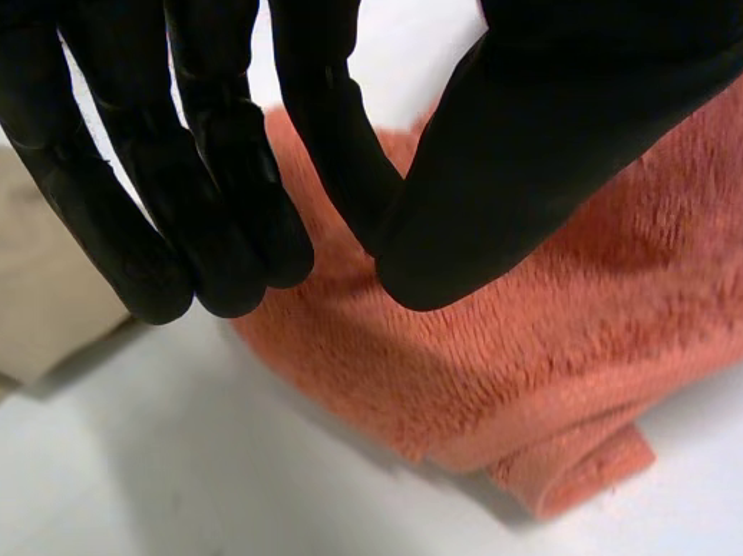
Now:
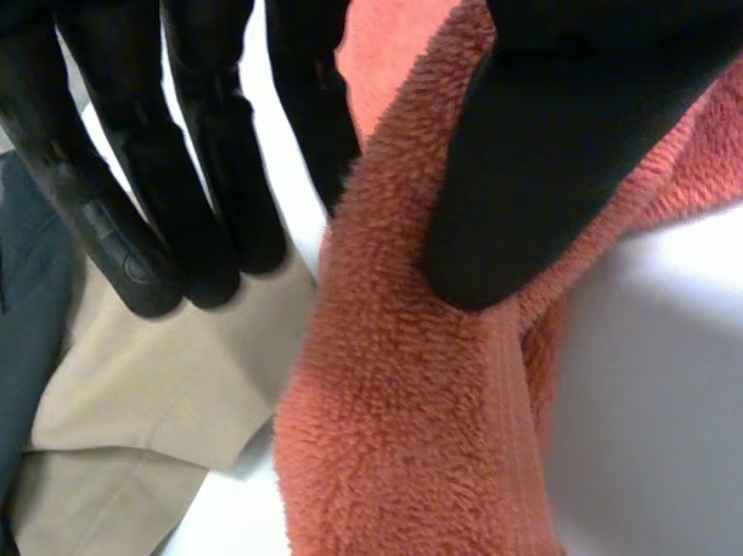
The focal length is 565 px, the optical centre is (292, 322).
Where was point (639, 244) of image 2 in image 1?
hidden
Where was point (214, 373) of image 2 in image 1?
[47, 305]
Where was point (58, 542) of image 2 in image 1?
out of view
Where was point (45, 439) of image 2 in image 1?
out of view
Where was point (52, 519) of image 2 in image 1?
out of view
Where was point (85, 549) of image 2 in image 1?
out of view
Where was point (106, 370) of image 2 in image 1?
out of view
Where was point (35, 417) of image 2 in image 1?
out of view
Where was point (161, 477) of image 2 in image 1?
out of view
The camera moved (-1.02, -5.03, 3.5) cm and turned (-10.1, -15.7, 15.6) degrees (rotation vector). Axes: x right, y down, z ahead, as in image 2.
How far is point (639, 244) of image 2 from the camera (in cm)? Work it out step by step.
Same point in image 1: hidden, so can't triangulate
Estimated depth ≈ 14.8 cm
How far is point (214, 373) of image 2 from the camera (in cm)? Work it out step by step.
Same point in image 1: (47, 305)
Lens distortion: small
Without the rotation = (47, 305) rotated by (10.1, 15.7, -15.6) degrees = (203, 252)
Shift in y = 252 - 373 = -121 px
Pixels from centre = 252 - 322 = -70 px
Depth = (focal length * move down - pixels from centre * move ahead) / shift = (565 * (-5.03) - (-70) * 3.5) / (-121) = (-2841.95 - (-245)) / (-121) = -2596.95 / (-121) = 21.5 cm
